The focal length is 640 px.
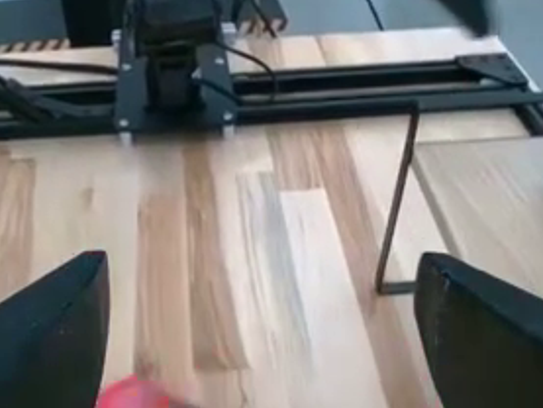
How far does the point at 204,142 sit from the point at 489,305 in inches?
22.70

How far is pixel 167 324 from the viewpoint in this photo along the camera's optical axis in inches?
19.19

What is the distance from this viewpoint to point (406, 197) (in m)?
0.60

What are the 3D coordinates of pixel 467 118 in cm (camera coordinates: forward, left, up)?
(68.9, -20.4, 9.1)

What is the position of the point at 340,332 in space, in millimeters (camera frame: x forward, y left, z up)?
(491, -50, -96)

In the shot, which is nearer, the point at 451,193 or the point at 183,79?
the point at 451,193

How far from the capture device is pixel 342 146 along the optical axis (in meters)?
0.65

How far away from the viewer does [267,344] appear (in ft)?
1.57

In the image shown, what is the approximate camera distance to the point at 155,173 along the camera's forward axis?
0.61 metres

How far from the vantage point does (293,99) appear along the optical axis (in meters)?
0.69

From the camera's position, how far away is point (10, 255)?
0.53m

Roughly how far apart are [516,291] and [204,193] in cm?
51.1

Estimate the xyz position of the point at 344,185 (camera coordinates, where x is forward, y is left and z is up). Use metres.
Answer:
(0.612, -0.066, 0.018)

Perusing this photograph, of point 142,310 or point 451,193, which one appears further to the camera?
point 142,310

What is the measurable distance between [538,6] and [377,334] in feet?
8.42

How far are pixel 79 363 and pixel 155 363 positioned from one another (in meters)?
0.39

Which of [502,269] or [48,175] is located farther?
[48,175]

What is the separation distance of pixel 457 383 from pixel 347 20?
2627mm

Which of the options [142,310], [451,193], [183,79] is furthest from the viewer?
[183,79]

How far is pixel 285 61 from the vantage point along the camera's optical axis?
76.2 cm

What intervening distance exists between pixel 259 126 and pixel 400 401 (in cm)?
32.4

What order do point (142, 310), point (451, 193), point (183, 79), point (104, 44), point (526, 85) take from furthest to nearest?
point (104, 44), point (526, 85), point (183, 79), point (142, 310), point (451, 193)

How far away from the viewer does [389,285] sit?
0.52 metres
